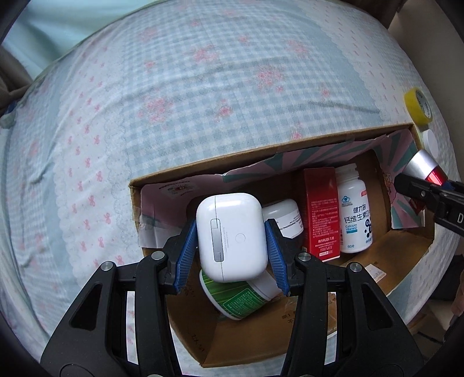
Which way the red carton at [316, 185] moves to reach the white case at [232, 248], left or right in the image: left.
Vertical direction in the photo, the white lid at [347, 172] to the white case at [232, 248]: down.
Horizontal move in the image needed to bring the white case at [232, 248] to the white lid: right.
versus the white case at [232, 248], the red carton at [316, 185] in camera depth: farther
